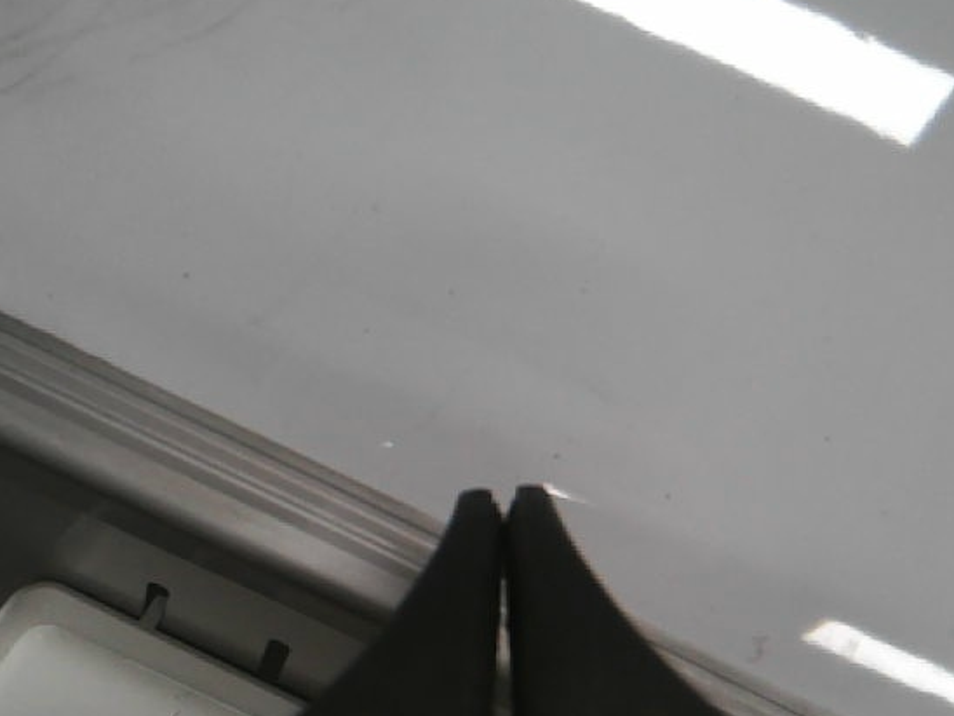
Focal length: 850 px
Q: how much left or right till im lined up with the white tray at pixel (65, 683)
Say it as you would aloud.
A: left by one hundred thirty-nine millimetres
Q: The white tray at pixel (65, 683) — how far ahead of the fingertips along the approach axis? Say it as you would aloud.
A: one hundred seventeen millimetres
